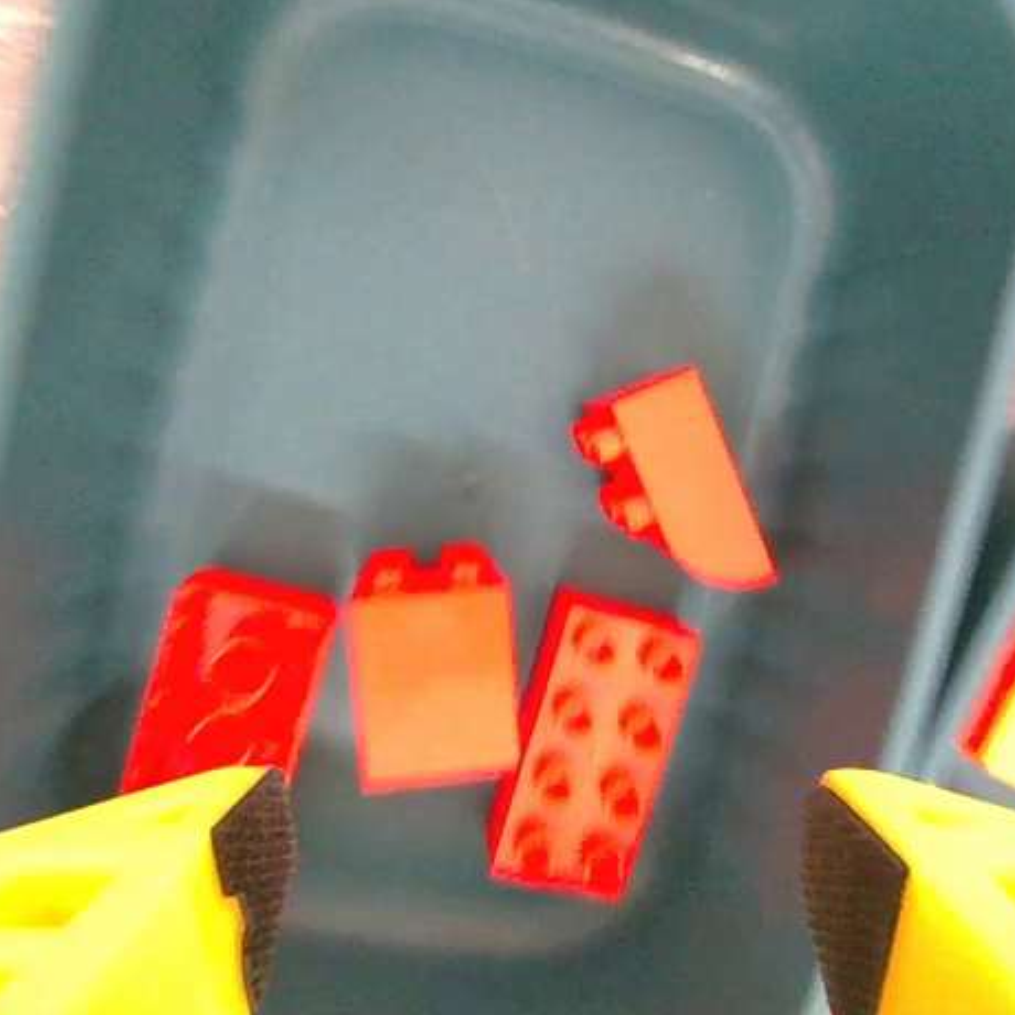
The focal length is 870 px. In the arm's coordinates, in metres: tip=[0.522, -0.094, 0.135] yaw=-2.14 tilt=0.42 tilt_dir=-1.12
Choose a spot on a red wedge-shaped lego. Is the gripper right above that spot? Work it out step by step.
Red wedge-shaped lego: pixel (431, 629)
Where the gripper would land: (459, 629)
Gap right in the picture: about -0.006 m
Gap up in the picture: about 0.001 m
Picture right, in the arm's axes = (cos(yaw), sin(yaw)) = (cos(-2.14), sin(-2.14)) = (-0.539, -0.842)
Picture up, in the arm's axes = (-sin(yaw), cos(yaw)) = (0.842, -0.539)
Move = gap right * picture right + gap up * picture up = -0.006 * (-0.539, -0.842) + 0.001 * (0.842, -0.539) = (0.004, 0.005) m
Target = tip + move = (0.522, -0.094) + (0.004, 0.005) = (0.526, -0.089) m
Distance to move = sqrt(0.004^2 + 0.005^2) = 0.006 m
Lined up (within 0.02 m)? 0.006 < 0.02, so yes
